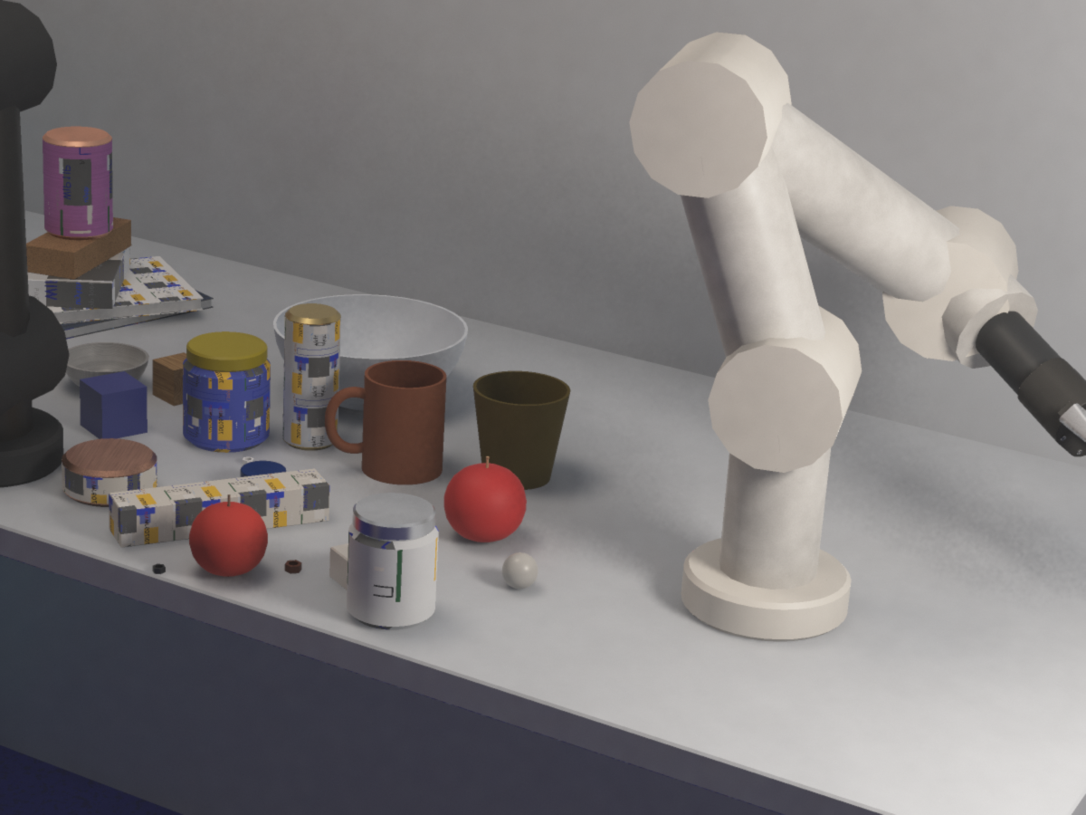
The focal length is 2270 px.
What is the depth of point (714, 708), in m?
1.746
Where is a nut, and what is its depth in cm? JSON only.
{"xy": [293, 566], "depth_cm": 192.2}
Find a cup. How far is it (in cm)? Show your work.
Pixel: (520, 422)
Opposite edges: (477, 418), (559, 437)
Apparent size = √((559 - 477)² + (437 - 418)²) = 84 px
Actual size ≈ 7.8 cm
Distance from the camera = focal length × actual size / apparent size = 2270 × 7.8 / 84 = 210.8 cm
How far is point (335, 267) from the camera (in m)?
2.644
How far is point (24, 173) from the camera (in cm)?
284.1
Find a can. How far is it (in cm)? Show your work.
Pixel: (107, 469)
Opposite edges: (61, 472), (157, 472)
Apparent size = 157 - 61 = 96 px
Actual size ≈ 8.4 cm
Distance from the camera = focal length × actual size / apparent size = 2270 × 8.4 / 96 = 198.6 cm
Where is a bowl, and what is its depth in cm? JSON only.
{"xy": [105, 360], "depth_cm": 232.9}
